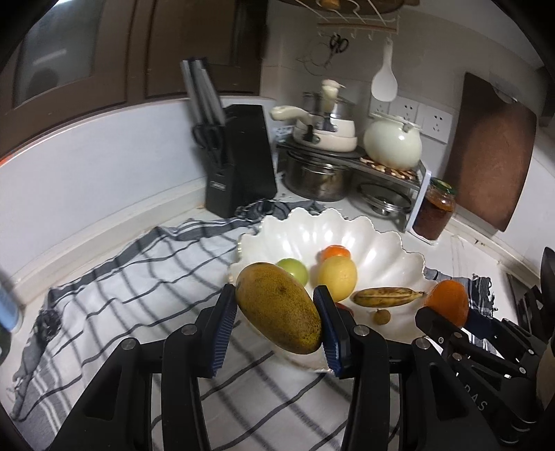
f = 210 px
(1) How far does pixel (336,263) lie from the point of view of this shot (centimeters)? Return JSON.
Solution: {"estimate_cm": 26.9}
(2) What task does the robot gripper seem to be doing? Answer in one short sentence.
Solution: It seems to be moving a piece of fruit into or out of a bowl.
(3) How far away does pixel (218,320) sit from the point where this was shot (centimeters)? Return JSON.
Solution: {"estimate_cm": 7.8}
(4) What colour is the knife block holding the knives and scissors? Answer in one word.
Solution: Black
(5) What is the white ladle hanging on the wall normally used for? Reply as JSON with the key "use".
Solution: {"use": "scooping and serving soup or other liquids"}
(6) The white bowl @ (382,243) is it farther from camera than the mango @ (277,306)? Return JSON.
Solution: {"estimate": true}
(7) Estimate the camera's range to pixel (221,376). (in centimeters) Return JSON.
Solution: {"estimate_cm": 19.3}
